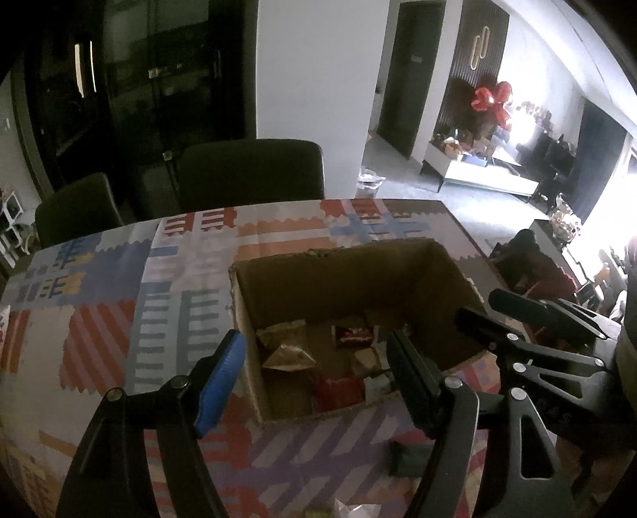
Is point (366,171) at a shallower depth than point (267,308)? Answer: No.
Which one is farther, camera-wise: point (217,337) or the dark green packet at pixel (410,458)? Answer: Point (217,337).
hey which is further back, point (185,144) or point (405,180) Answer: Point (405,180).
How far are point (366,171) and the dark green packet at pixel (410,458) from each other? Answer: 173.7 centimeters.
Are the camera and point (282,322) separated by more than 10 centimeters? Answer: Yes.
